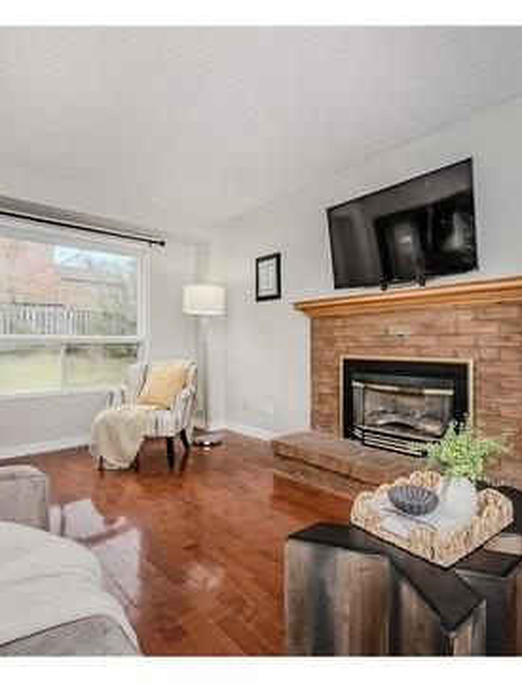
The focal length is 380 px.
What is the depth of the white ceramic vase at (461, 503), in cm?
110.5
